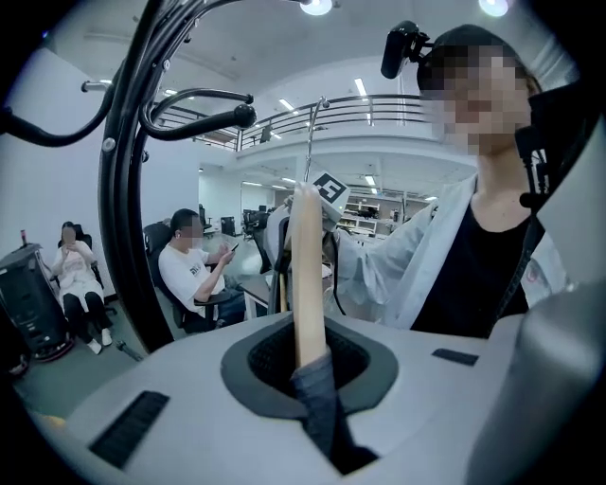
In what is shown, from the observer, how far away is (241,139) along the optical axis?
13.342 feet

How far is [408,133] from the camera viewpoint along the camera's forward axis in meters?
1.849

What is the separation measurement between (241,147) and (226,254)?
4836 mm

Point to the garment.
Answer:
(321,408)

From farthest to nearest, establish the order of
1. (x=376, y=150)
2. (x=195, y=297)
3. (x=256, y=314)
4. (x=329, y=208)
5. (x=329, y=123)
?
1. (x=329, y=123)
2. (x=376, y=150)
3. (x=256, y=314)
4. (x=195, y=297)
5. (x=329, y=208)

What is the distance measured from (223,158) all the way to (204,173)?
104.5 cm

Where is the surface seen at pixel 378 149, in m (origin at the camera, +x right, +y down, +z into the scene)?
(1.454, -1.795, 2.292)

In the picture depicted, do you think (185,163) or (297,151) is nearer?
(185,163)

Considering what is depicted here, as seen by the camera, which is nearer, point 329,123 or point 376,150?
point 376,150

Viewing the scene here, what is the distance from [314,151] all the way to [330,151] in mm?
369

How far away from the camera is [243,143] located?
13.648 ft

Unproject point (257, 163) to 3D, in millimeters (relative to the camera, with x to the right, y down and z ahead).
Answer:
(-1336, -2302, 3772)

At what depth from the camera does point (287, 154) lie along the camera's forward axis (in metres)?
3.181

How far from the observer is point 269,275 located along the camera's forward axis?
3.696 ft

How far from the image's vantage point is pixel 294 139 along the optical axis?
2912 millimetres

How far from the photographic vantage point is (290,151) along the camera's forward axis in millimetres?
3120

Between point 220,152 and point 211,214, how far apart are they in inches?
89.17

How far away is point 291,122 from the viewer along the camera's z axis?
3.177 meters
